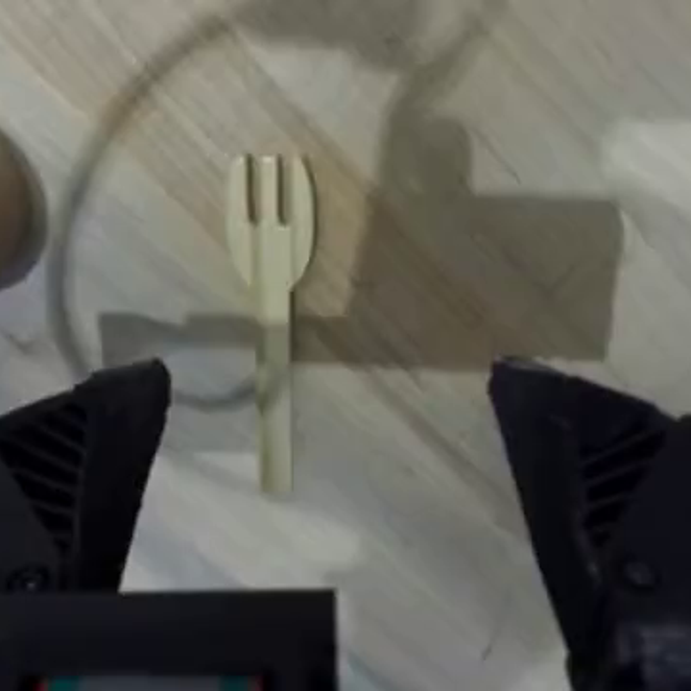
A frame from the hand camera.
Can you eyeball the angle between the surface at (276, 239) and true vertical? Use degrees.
84°
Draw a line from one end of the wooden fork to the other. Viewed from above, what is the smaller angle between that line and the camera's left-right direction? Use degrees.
90°
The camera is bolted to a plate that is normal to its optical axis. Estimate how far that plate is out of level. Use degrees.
26°
